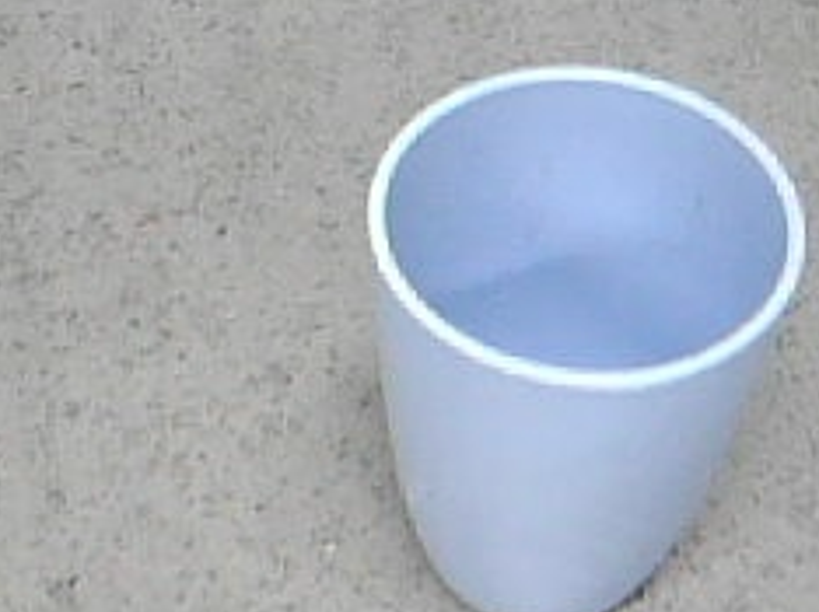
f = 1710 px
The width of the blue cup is 2.7 in.
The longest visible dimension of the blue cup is 4.4 in.
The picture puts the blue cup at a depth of 13.9 in.
